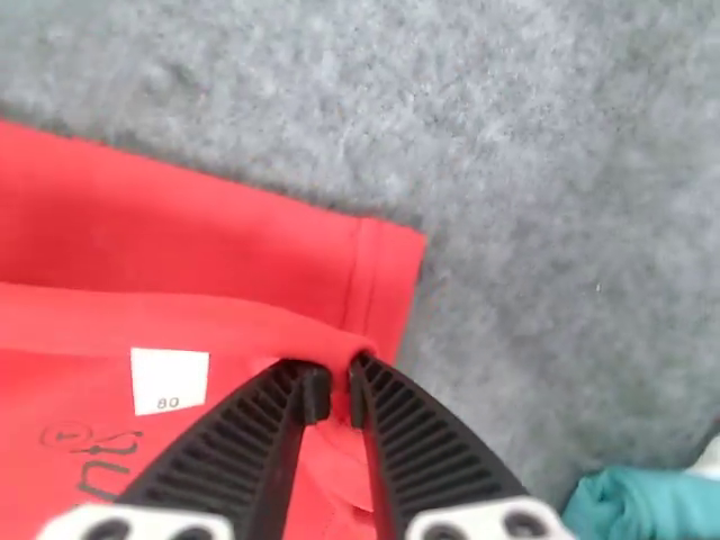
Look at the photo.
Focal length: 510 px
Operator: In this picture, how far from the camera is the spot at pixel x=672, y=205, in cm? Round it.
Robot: Somewhere near 16cm.
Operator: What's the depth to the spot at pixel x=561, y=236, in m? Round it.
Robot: Approximately 0.16m.
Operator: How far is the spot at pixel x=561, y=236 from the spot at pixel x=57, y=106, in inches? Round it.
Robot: It comes to 6in.
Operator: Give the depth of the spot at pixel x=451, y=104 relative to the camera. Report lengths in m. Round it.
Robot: Close to 0.15m.
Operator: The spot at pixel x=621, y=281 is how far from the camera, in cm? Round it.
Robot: I'd estimate 17cm.
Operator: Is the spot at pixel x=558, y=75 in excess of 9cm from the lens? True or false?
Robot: True
